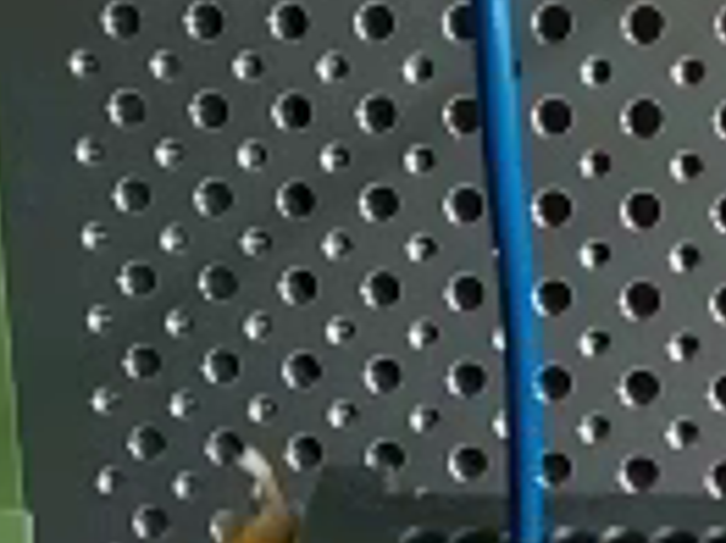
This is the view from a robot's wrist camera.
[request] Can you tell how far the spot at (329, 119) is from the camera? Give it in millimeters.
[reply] 379 millimeters
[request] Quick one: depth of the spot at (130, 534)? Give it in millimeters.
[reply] 414 millimeters
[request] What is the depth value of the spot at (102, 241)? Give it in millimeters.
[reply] 403 millimeters
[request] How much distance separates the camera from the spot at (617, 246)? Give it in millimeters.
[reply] 362 millimeters
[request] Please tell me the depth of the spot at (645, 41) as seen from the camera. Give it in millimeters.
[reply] 355 millimeters
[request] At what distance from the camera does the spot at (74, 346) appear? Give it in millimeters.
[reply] 410 millimeters
